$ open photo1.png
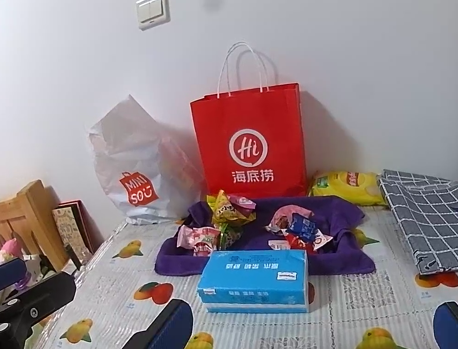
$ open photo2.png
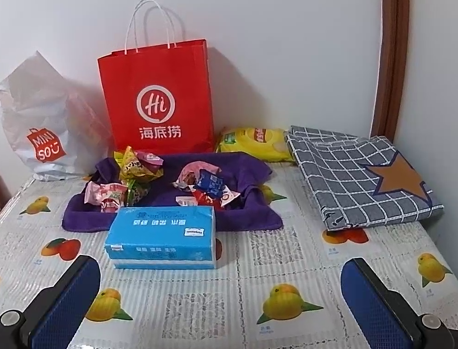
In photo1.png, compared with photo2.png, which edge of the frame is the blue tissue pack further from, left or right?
left
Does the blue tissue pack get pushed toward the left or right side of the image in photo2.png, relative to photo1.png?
left
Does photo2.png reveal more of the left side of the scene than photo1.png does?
no
